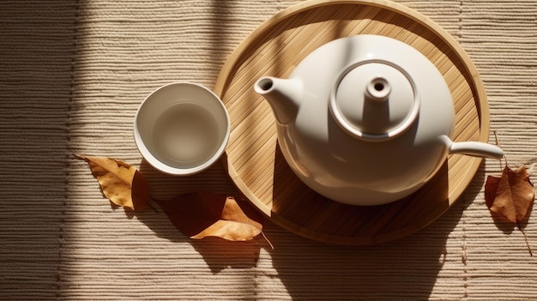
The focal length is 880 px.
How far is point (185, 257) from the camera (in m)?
0.73
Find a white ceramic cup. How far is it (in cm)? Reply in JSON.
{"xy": [182, 129], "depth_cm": 73.8}
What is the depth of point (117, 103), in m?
0.76
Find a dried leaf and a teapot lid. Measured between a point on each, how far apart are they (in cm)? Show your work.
Dried leaf: pixel (213, 216), depth ≈ 72.6 cm
Teapot lid: pixel (374, 100), depth ≈ 58.2 cm
Gap across the image ≈ 14.5 cm
Depth gap = 72.6 - 58.2 = 14.4 cm
Total distance = √(gap across the image² + depth gap²) = √(14.5² + 14.4²) = 20.4 cm
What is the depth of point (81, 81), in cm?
76.4
